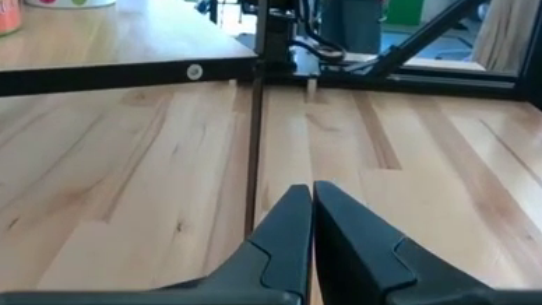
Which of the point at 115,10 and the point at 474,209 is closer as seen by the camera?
the point at 115,10

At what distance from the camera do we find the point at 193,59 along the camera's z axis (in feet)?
0.704

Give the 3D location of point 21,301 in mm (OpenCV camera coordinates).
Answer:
(-20, 12, 36)

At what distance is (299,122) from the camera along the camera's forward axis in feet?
1.689

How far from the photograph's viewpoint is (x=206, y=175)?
40.3cm

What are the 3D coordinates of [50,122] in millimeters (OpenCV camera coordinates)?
(-231, -32, 471)

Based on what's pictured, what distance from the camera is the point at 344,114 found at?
54.4 centimetres

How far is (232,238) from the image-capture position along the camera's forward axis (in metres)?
0.329

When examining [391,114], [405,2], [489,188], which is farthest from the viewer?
[405,2]

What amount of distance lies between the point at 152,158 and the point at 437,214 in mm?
254

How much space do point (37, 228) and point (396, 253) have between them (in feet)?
1.037

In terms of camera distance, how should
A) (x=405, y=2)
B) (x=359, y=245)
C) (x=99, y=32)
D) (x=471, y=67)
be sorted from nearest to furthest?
1. (x=359, y=245)
2. (x=99, y=32)
3. (x=471, y=67)
4. (x=405, y=2)

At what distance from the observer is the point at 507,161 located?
463mm

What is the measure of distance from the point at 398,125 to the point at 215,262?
0.308 metres

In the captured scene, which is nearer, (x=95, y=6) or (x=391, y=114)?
(x=95, y=6)

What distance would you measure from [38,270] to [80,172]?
118 mm

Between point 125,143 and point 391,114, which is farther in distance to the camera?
point 391,114

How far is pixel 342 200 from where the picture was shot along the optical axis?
0.095 meters

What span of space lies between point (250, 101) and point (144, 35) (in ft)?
1.040

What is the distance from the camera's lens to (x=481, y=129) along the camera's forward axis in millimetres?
532

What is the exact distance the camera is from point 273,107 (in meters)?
0.552

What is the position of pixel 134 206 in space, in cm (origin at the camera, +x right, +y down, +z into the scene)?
(-10.6, 4.1, 35.5)

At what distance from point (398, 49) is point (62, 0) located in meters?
0.453
